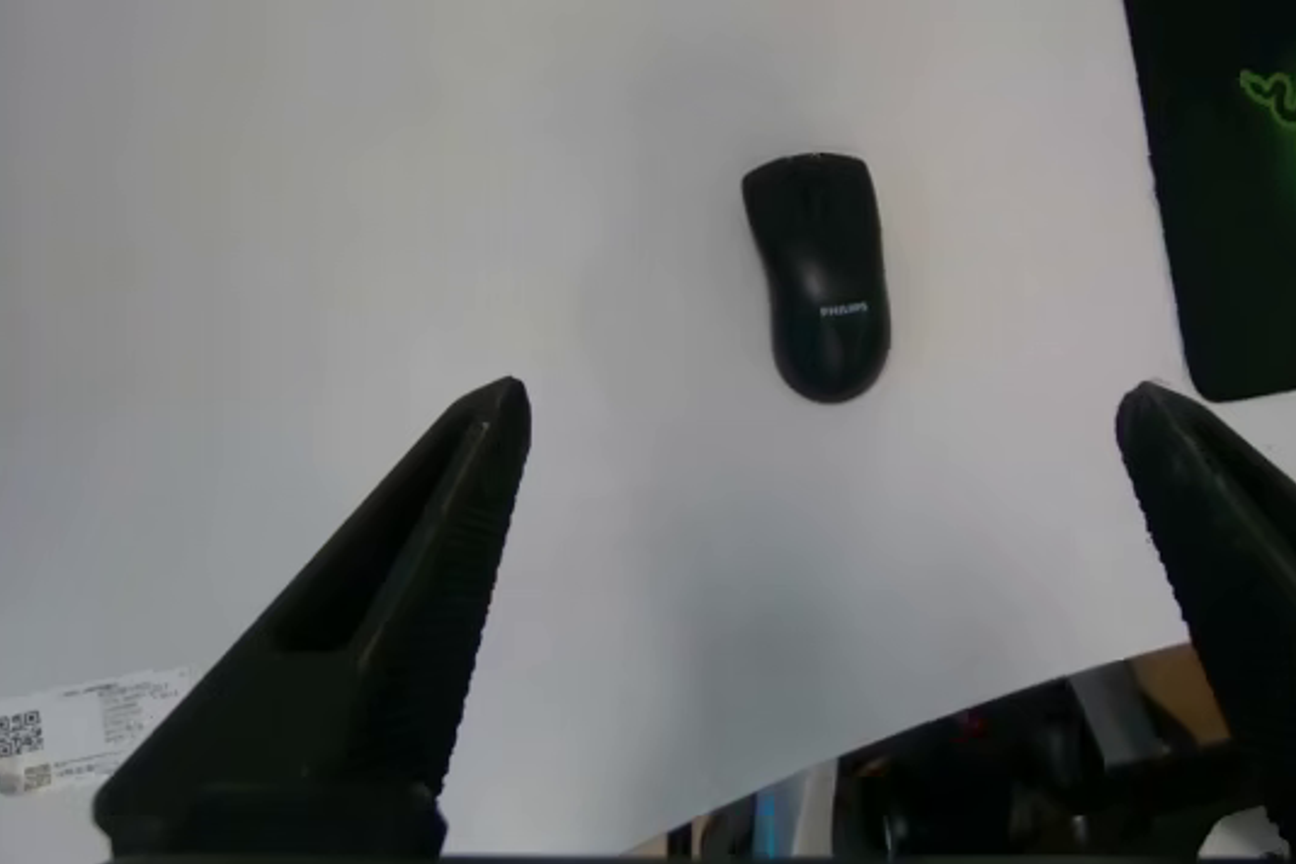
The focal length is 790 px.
Width of the mouse please.
Answer:
5.0cm
